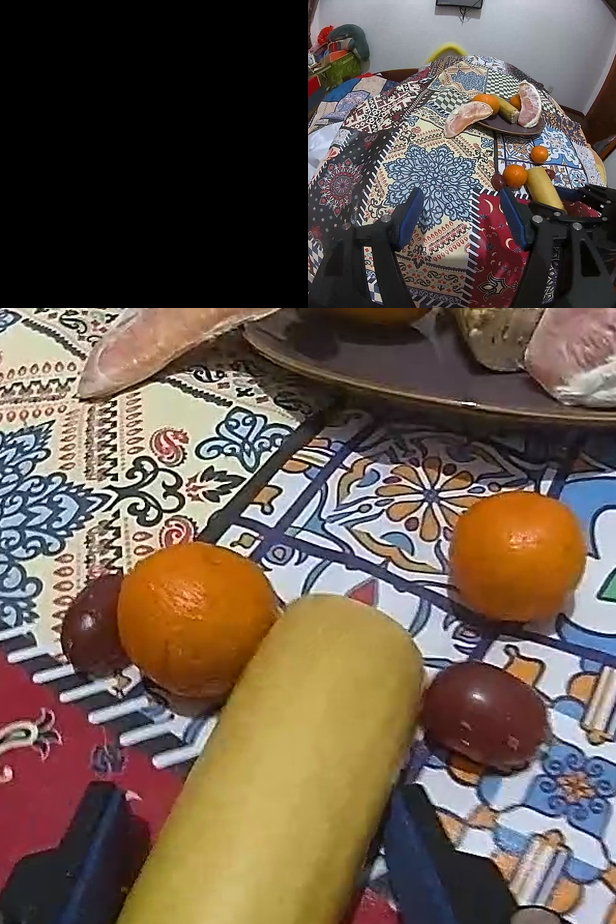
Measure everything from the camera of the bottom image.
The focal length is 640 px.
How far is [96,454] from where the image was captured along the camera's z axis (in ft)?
0.659

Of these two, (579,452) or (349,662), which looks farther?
(579,452)

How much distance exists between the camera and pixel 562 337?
0.193 m

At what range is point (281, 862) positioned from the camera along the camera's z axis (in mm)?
94

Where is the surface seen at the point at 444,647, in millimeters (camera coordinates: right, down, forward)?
(33, 7, 153)

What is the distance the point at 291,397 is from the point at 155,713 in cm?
12.5

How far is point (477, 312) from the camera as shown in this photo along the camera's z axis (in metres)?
0.201

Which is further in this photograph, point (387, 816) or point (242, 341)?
point (242, 341)

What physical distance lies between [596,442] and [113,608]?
0.504ft

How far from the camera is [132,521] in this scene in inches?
7.16

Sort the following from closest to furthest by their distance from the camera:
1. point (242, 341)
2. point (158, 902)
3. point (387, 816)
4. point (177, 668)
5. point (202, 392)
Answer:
point (158, 902)
point (387, 816)
point (177, 668)
point (202, 392)
point (242, 341)

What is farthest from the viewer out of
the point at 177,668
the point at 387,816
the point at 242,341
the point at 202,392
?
the point at 242,341

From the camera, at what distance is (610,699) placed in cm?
13.5

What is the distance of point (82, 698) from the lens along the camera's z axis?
146mm

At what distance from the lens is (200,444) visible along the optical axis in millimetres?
205

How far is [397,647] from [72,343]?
0.669ft

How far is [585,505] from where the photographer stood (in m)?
0.172

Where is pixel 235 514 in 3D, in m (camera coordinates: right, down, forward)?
(-0.021, -0.030, 0.186)

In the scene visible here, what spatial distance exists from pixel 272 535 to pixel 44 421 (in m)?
0.109

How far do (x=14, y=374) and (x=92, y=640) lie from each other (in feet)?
0.479

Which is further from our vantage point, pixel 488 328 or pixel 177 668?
pixel 488 328

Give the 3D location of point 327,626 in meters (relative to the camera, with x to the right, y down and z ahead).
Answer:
(0.004, 0.002, 0.121)

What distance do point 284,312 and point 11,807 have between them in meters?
0.215
